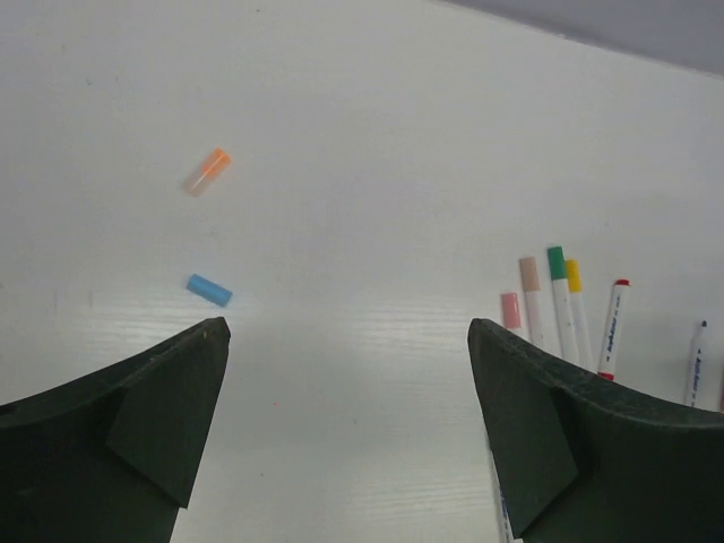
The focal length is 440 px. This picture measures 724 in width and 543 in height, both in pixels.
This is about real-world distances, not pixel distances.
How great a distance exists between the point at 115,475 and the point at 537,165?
0.417m

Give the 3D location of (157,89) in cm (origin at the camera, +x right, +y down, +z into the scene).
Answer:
(-15.6, -14.2, 33.1)

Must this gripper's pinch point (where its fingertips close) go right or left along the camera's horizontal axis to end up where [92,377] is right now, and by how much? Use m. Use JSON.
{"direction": "left", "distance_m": 0.053}

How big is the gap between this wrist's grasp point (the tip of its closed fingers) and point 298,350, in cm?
19.2

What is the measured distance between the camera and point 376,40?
0.387 meters

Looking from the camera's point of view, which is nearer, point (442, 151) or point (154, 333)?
point (154, 333)

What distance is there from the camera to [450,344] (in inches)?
14.40

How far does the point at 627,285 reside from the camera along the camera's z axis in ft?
1.375

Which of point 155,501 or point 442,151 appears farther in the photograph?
point 442,151

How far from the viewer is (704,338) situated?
1.443 feet

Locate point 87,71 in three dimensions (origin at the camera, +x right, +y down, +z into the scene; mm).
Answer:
(-202, -150, 319)

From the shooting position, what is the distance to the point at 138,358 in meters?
0.106

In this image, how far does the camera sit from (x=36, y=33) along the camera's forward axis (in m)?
0.314

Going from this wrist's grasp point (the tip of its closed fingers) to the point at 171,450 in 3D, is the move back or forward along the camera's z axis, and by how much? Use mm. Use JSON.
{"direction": "back", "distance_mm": 42}

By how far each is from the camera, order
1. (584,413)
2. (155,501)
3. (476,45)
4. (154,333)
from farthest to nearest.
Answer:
(476,45) > (154,333) > (155,501) > (584,413)

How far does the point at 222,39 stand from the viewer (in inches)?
13.75

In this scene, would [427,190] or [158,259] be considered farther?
[427,190]

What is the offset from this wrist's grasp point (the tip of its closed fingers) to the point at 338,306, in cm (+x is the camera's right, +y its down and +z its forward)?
(-1.5, 0.6, 19.6)

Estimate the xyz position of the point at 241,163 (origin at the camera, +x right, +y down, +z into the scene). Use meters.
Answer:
(-0.095, -0.088, 0.340)

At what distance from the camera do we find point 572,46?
0.447 metres

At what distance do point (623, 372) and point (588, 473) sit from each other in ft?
1.303

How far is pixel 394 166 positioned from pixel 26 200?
26.9 cm

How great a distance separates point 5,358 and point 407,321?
0.911 ft

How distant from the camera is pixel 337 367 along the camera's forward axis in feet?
1.111

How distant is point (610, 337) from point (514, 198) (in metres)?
0.157

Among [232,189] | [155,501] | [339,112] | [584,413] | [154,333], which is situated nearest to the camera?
[584,413]

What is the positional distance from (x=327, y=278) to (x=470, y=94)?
219 millimetres
